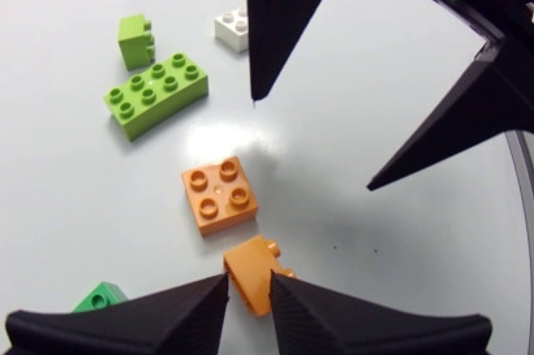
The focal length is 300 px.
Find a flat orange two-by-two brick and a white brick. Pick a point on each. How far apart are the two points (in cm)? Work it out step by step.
Flat orange two-by-two brick: at (219, 195), depth ≈ 14.7 cm
White brick: at (232, 27), depth ≈ 19.6 cm
Offset across the image ≈ 12.8 cm
Depth offset = 19.6 − 14.7 = 4.9 cm
Straight-line distance = √(offset across the image² + depth offset²) = √(12.8² + 4.9²) = 13.7 cm
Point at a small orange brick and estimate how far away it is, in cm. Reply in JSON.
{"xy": [254, 271], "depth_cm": 13.0}
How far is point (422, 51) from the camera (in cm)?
23.8
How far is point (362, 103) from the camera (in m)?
0.200
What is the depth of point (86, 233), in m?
0.154
